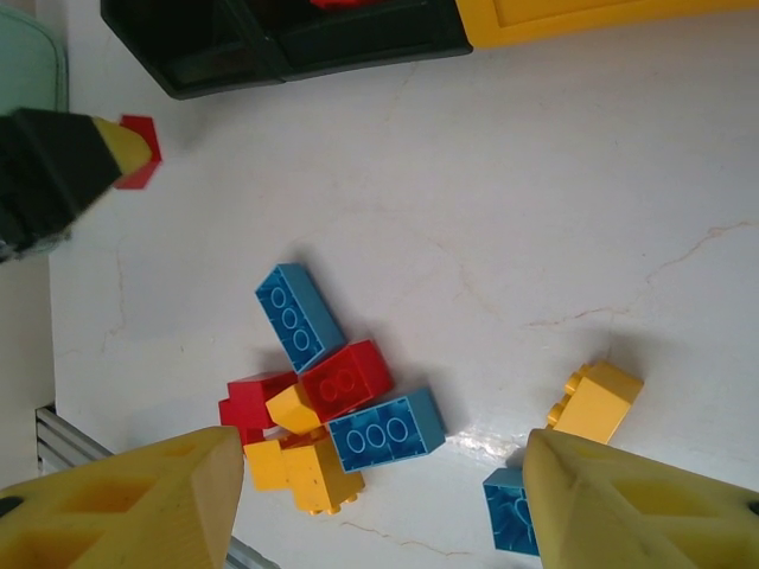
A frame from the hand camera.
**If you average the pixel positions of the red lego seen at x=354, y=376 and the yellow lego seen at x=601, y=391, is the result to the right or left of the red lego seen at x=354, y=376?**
Right.

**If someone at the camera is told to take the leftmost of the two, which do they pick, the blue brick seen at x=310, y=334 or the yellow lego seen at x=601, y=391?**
The blue brick.

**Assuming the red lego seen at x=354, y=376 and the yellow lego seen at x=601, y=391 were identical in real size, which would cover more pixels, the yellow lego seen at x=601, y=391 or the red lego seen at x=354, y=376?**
The yellow lego.

